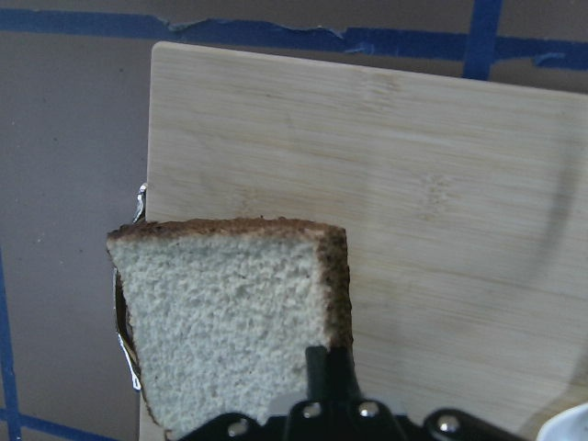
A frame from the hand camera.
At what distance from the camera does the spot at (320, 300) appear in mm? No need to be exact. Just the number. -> 161
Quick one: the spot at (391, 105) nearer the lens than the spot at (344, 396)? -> No
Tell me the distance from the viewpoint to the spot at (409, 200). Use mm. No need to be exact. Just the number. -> 171
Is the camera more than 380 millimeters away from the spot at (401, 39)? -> No
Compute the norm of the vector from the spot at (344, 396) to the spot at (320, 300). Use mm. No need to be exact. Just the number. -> 43
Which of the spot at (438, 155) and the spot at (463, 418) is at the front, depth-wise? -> spot at (463, 418)
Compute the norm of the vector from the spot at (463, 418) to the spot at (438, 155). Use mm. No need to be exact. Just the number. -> 95
